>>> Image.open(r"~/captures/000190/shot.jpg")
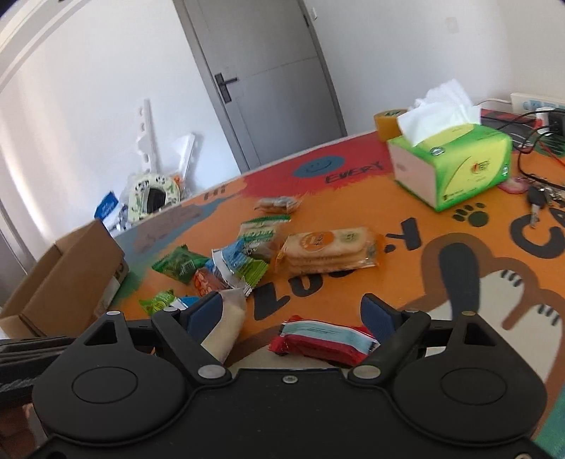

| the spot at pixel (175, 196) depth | 5.2 ft |
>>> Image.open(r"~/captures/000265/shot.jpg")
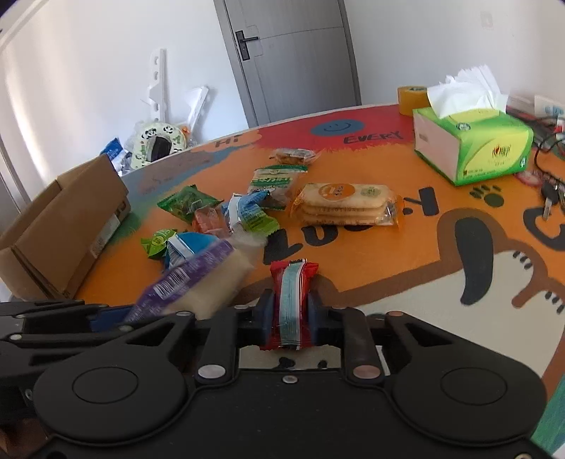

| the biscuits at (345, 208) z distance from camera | 0.7 ft |
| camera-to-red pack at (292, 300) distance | 0.4 ft |
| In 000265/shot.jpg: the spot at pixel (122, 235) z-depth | 1.0 ft |
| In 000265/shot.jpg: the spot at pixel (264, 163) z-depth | 1.2 ft |
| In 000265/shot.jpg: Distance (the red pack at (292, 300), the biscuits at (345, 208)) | 0.4 ft |
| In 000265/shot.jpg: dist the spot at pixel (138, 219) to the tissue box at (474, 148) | 1.3 ft |
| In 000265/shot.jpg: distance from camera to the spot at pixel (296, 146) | 1.3 ft |
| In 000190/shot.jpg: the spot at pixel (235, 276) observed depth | 0.7 ft |
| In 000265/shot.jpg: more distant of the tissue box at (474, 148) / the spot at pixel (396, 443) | the tissue box at (474, 148) |
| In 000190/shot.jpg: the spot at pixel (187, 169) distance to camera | 5.9 ft |
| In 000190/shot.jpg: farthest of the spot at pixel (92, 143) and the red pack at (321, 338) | the spot at pixel (92, 143) |
